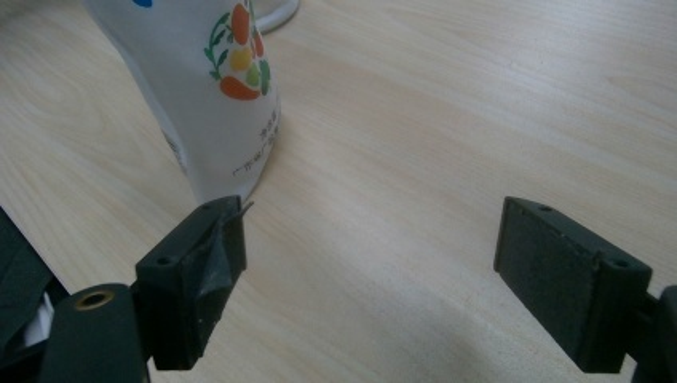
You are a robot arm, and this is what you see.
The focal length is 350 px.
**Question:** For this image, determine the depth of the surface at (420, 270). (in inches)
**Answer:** 6 in.

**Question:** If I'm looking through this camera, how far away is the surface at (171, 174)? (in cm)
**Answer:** 19 cm.

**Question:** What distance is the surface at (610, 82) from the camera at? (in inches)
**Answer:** 7 in.

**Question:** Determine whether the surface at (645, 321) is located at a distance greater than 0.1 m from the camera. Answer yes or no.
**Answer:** No.

